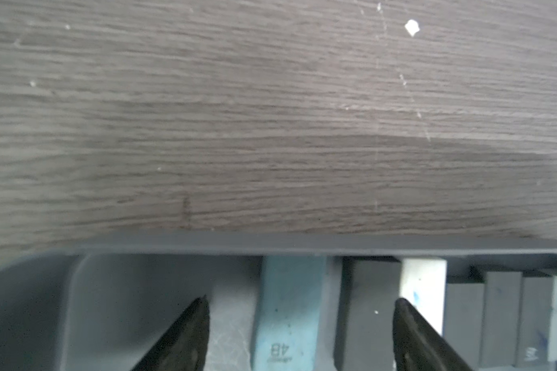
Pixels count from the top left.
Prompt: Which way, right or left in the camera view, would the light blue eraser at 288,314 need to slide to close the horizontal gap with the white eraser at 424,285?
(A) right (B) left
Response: (A)

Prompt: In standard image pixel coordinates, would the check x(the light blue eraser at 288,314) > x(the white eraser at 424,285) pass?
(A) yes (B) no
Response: (B)

